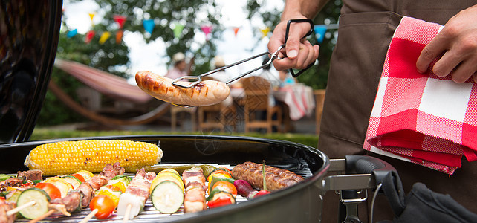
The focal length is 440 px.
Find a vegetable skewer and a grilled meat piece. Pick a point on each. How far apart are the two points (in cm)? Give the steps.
Vegetable skewer: at (135, 195), depth ≈ 59.0 cm
Grilled meat piece: at (270, 176), depth ≈ 64.8 cm
Offset across the image ≈ 18.4 cm
Depth offset = 64.8 - 59.0 = 5.8 cm
Total distance = √(offset across the image² + depth offset²) = √(18.4² + 5.8²) = 19.3 cm
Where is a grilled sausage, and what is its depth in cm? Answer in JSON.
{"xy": [181, 94], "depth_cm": 62.4}
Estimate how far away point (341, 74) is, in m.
0.772
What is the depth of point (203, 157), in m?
0.827
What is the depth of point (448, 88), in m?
0.609
